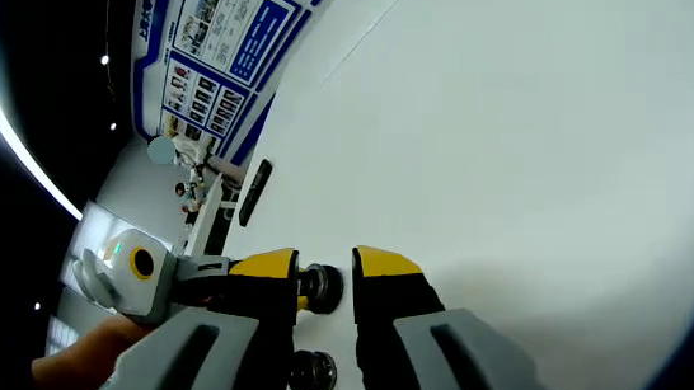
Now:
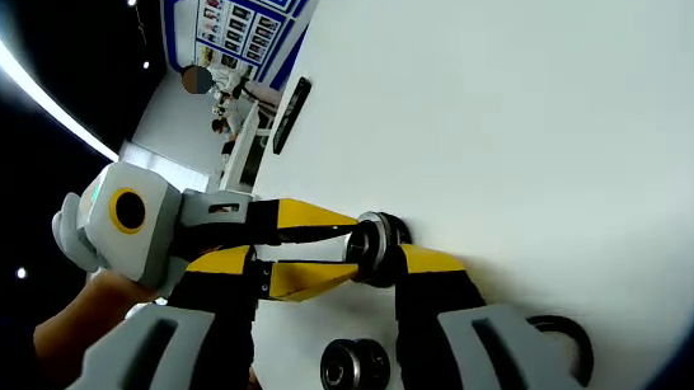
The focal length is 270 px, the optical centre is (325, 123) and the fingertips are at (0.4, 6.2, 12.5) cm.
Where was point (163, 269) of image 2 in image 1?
[165, 310]
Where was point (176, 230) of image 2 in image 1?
[173, 282]
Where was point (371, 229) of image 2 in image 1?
[314, 275]
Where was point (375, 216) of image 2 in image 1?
[317, 266]
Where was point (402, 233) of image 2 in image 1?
[335, 279]
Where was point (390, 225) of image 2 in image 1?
[327, 273]
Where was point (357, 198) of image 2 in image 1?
[308, 256]
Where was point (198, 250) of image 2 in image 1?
[192, 299]
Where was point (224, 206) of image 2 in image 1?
[209, 265]
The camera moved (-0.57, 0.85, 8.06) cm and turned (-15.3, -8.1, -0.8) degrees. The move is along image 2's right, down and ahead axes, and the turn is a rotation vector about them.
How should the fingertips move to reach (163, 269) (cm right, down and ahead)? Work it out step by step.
Same point in image 1: (165, 310)
Lens distortion: too large to triangulate
Depth by eye ≈ 13.4 cm
Right of the camera ≈ -10.7 cm
Down from the camera ≈ 9.7 cm
From the fingertips = (right, down, depth) − fingertips = (-10.7, 9.7, 13.4) − (0.4, 6.2, 12.5) = (-11.1, 3.5, 0.9) cm
Between the fingers? no
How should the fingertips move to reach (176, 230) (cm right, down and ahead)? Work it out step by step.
Same point in image 1: (173, 282)
Lens distortion: too large to triangulate
Depth by eye ≈ 15.1 cm
Right of the camera ≈ -10.1 cm
Down from the camera ≈ 7.2 cm
From the fingertips = (right, down, depth) − fingertips = (-10.1, 7.2, 15.1) − (0.4, 6.2, 12.5) = (-10.5, 1.0, 2.6) cm
Between the fingers? no
